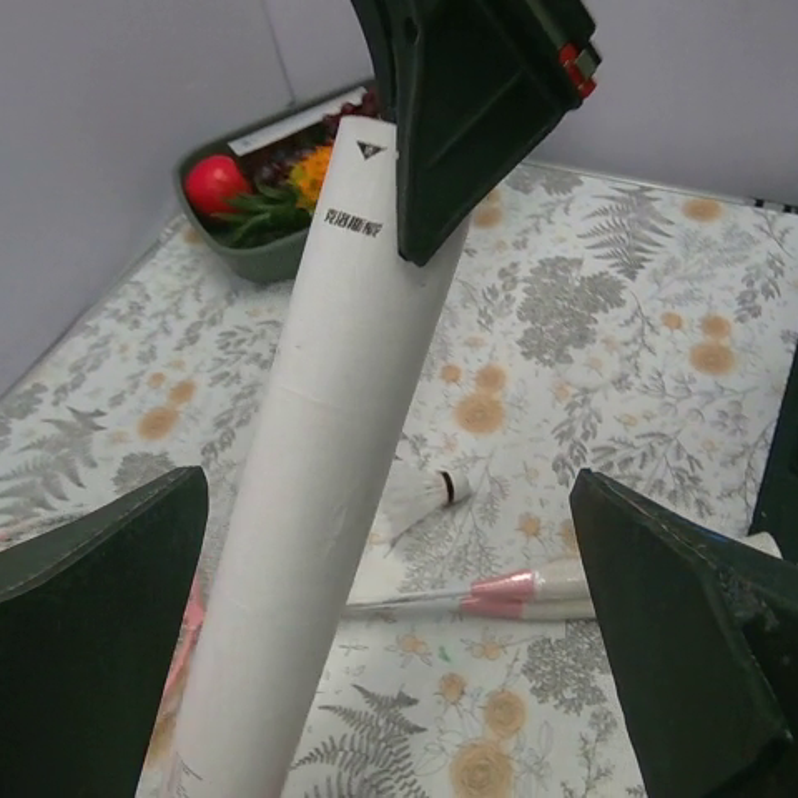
Could you tell me how far to the left or right the white shuttlecock at (414,491) is from the fingers? Reply in plain English. Answer: Best guess: 1.6 centimeters right.
Align with the tube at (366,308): left or right? Reply in plain English. Answer: Looks like left.
Is the white shuttlecock at (414,491) still farther away than 41 centimeters along the line the tool tip is pointing? True or false? Answer: False
How far must I push the gripper forward so the fingertips line up with the tube? Reply in plain English. Answer: That'd be 11.6 centimeters.
